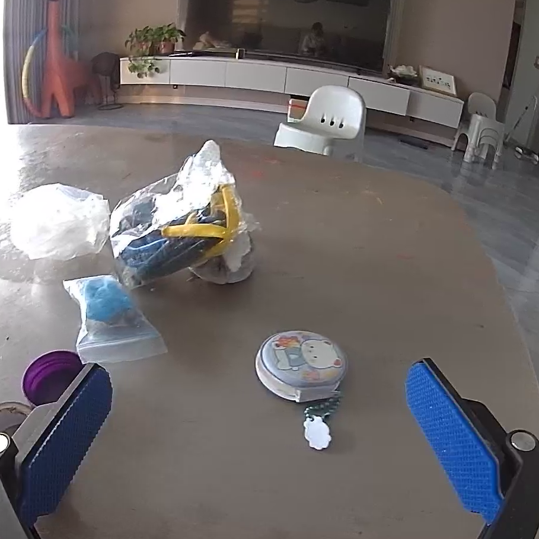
Q: Hit the orange dinosaur toy sideways toward the nearest side edge of the frame. Which way is that, left or right?
A: left
Q: If the photo were flipped upside down, which of the purple bottle cap at pixel (46, 378) or the orange dinosaur toy would end up nearer the top edge?
A: the purple bottle cap
